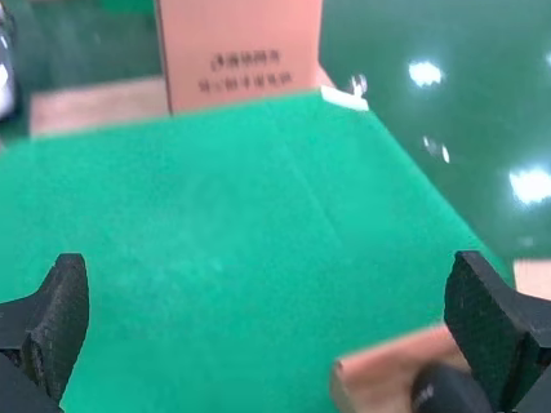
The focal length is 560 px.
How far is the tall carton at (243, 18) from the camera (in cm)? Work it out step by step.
Actual span ~ 38.3 cm
Opposite edges: (158, 20), (320, 17)
Apparent span = sqrt((320 - 158)**2 + (20 - 17)**2) = 162 px
Distance from the camera = focal length * actual span / apparent span = 560 * 38.3 / 162 = 132.4 cm
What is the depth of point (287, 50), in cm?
138.4
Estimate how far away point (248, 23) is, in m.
1.315
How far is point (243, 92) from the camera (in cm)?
144.7
